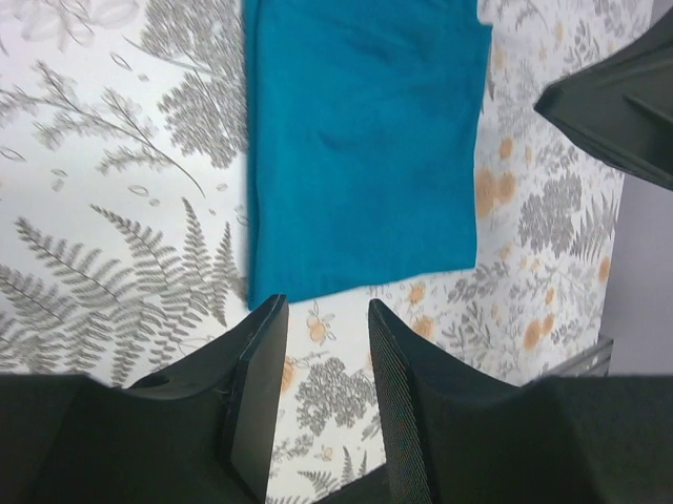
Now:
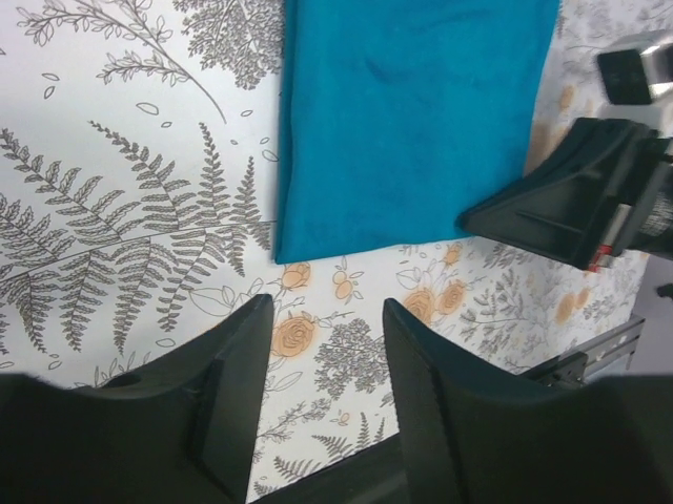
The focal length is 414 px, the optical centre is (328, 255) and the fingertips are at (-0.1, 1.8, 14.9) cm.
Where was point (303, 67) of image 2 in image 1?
[264, 142]
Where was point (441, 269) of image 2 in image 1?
[407, 307]
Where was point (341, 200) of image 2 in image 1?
[306, 252]
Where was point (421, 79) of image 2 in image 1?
[368, 145]
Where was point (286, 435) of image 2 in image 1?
[273, 472]
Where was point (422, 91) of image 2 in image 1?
[369, 155]
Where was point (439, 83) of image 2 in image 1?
[384, 147]
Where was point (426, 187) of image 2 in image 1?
[382, 235]
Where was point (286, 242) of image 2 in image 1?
[257, 291]
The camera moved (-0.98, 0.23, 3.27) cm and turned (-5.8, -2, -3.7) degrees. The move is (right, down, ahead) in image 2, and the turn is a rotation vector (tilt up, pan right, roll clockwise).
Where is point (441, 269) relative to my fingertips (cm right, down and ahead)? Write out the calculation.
In image 1: (407, 307)
Lens distortion: small
Without the rotation = (407, 307) rotated by (5.8, 2, 3.7) degrees = (419, 271)
Shift in x = 419 - 441 = -22 px
Pixels from centre = 419 - 328 = 91 px
Depth = (focal length * move right - pixels from centre * move ahead) / shift = (414 * (-0.98) - 91 * 3.27) / (-22) = (-405.72 - 297.57) / (-22) = -703.29 / (-22) = 32.0 cm
Right of the camera = (x - centre x) * depth / focal length = (441 - 328) * 32.0 / 414 = 8.7 cm
Down from the camera = (y - centre y) * depth / focal length = (269 - 255) * 32.0 / 414 = 1.1 cm
From the fingertips = (right, down, depth) - fingertips = (8.7, 1.1, 32.0) - (-0.1, 1.8, 14.9) = (8.8, -0.7, 17.1) cm
Between the fingers? no
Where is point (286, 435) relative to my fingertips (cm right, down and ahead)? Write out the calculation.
In image 1: (273, 472)
Lens distortion: small, but the shift is too small to rely on once the turn is undone
Depth by eye ~ 26.8 cm
Right of the camera = (x - centre x) * depth / focal length = (286 - 328) * 26.8 / 414 = -2.7 cm
Down from the camera = (y - centre y) * depth / focal length = (435 - 255) * 26.8 / 414 = 11.7 cm
From the fingertips = (right, down, depth) - fingertips = (-2.7, 11.7, 26.8) - (-0.1, 1.8, 14.9) = (-2.6, 9.9, 11.9) cm
Between the fingers? no
